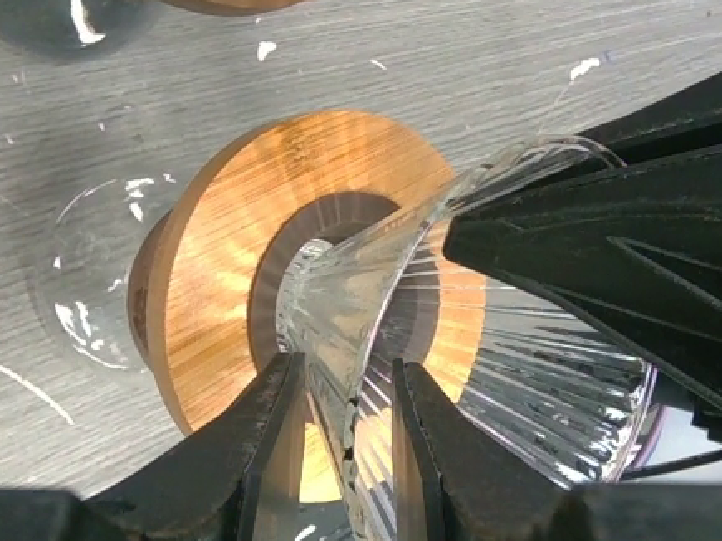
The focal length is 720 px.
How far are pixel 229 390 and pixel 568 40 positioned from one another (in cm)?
36.8

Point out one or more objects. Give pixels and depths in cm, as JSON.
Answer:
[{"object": "round wooden collar", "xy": [216, 263], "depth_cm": 16.4}]

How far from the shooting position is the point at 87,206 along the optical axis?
0.281 meters

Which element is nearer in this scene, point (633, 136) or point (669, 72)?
point (633, 136)

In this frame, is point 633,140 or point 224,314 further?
point 224,314

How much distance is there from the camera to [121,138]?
28.6 cm

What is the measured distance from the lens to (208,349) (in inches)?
6.47

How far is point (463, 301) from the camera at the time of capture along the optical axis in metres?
0.202

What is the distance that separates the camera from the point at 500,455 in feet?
0.304

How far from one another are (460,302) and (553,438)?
44mm

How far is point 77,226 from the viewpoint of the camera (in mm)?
279

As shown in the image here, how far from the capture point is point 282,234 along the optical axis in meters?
0.173

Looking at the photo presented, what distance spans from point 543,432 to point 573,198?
0.073 metres

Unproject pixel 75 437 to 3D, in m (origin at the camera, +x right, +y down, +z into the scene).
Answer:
(-0.116, 0.068, 0.287)

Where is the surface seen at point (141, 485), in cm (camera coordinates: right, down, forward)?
(-2.5, 2.5, 8.1)

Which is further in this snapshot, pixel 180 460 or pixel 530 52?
pixel 530 52

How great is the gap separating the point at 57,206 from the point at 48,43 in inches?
2.36

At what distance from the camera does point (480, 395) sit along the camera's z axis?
199 mm
